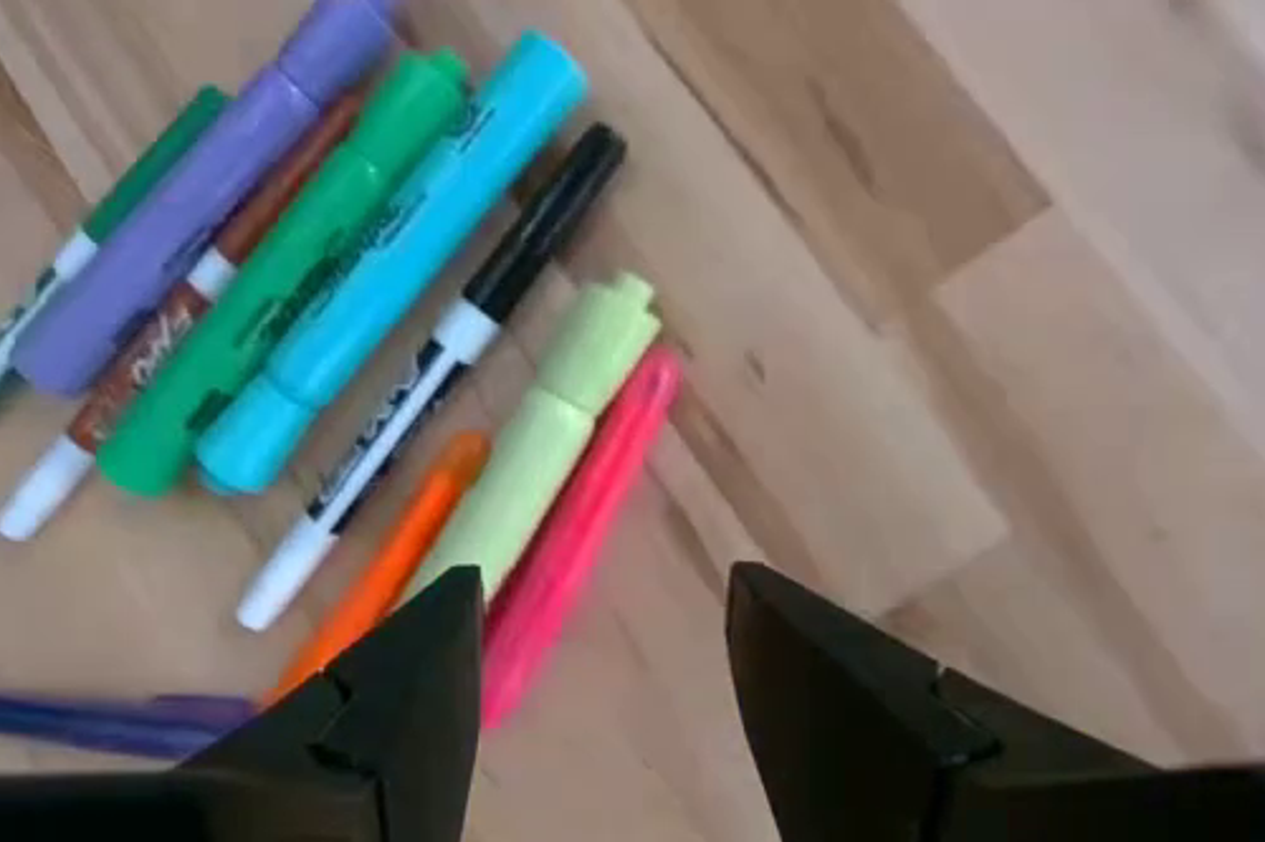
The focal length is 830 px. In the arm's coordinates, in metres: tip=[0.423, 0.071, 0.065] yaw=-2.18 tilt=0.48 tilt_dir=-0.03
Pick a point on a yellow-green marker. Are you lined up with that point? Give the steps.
Yellow-green marker: at (542, 443)
Spot straight below the gripper: (672, 553)
Gap right in the picture ≈ -0.025 m
Gap up in the picture ≈ 0.023 m
Picture right, in the arm's axes = (cos(yaw), sin(yaw)) = (cos(-2.18), sin(-2.18)) = (-0.572, -0.820)
Picture up, in the arm's axes = (-sin(yaw), cos(yaw)) = (0.820, -0.572)
Move = gap right * picture right + gap up * picture up = -0.025 * (-0.572, -0.820) + 0.023 * (0.820, -0.572) = (0.033, 0.007) m
New position = tip + move = (0.423, 0.071) + (0.033, 0.007) = (0.456, 0.078) m
Distance to move = sqrt(0.033^2 + 0.007^2) = 0.034 m
Lined up (within 0.02 m)? 0.034 >= 0.02, so no
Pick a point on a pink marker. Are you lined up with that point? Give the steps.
Pink marker: at (593, 517)
Spot straight below the gripper: (672, 553)
Gap right in the picture ≈ -0.015 m
Gap up in the picture ≈ 0.008 m
Picture right, in the arm's axes = (cos(yaw), sin(yaw)) = (cos(-2.18), sin(-2.18)) = (-0.572, -0.820)
Picture up, in the arm's axes = (-sin(yaw), cos(yaw)) = (0.820, -0.572)
Move = gap right * picture right + gap up * picture up = -0.015 * (-0.572, -0.820) + 0.008 * (0.820, -0.572) = (0.015, 0.008) m
New position = tip + move = (0.423, 0.071) + (0.015, 0.008) = (0.438, 0.079) m
Distance to move = sqrt(0.015^2 + 0.008^2) = 0.017 m
Lined up (within 0.02 m)? 0.017 < 0.02, so yes
